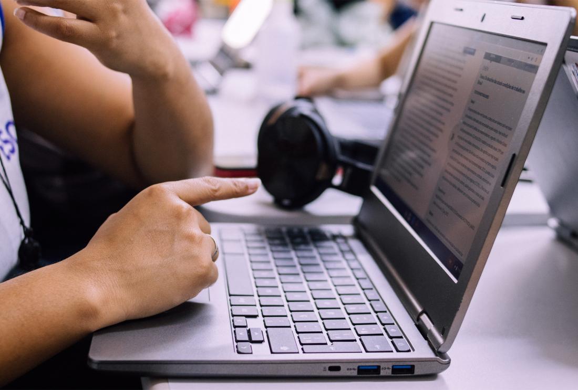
How far into the scene is the point at (130, 229), counting from the camera in inches? A rough figure will do. Answer: 21 inches
how far between the black over-ear headphones near (308, 156) and the point at (130, 229)
(Unit: inches) A rough figure will do. Answer: 8 inches
How long would a straight line from the laptop key near (333, 348) to the laptop keyboard near (304, 294) be in inches? A rough figure will do. Answer: 3 inches
What's the length of the vector from the point at (449, 257) to the point at (492, 55) in inches? A rough figure will do. Answer: 6 inches
camera to the laptop key near (333, 348) distance pls
(Unit: inches) A rough figure will do. Answer: 19 inches
Is the black over-ear headphones near (308, 156) nearer the camera than the point at (492, 55), or is it the reverse? Answer: the point at (492, 55)
Quick one: depth of the laptop keyboard near (304, 294) in inches? A rough figure will do. Answer: 22 inches
Tell me the distance from the viewpoint to the point at (17, 264). (Unit: inches) A rough figure will do. Answer: 24 inches
